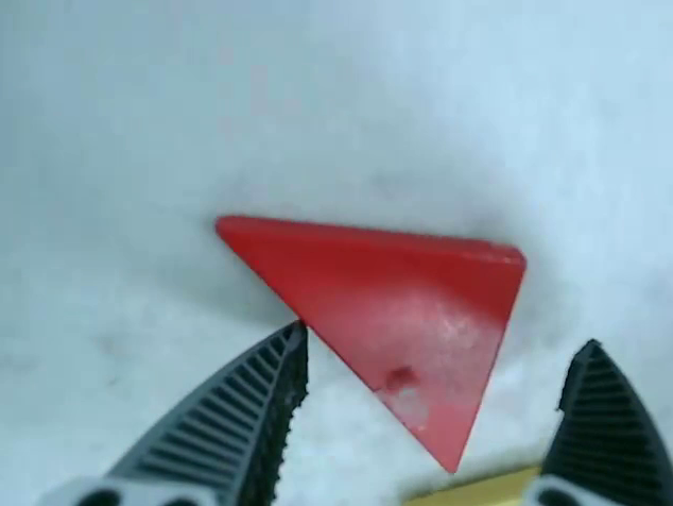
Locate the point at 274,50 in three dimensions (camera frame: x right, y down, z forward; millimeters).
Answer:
(-12, -40, 95)

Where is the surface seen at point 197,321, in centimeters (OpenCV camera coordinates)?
(-3.5, 1.7, 12.2)

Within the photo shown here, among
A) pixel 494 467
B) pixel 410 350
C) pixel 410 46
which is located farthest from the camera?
pixel 494 467

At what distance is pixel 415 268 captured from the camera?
0.352 ft

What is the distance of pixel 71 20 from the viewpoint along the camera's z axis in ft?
0.303

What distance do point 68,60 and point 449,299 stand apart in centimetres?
9.4

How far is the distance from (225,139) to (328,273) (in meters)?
0.037

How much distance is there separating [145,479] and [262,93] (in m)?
0.074

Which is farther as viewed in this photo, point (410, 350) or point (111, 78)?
point (410, 350)

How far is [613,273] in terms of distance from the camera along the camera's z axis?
11.7 cm

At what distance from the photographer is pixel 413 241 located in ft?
0.355

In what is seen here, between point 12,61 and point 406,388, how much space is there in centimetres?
11.4

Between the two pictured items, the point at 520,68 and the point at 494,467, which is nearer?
the point at 520,68

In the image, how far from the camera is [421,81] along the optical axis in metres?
0.097

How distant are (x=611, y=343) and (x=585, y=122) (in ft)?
0.197

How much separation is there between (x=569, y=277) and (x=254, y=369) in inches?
3.08

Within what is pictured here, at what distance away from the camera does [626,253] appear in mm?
115

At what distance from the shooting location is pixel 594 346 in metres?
0.106

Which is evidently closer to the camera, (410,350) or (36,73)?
(36,73)

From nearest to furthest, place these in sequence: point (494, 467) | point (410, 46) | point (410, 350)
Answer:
point (410, 46) → point (410, 350) → point (494, 467)

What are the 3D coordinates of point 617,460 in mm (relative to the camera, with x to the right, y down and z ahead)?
(48, 35, 81)

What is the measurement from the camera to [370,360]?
0.119 metres

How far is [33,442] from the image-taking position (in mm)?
139
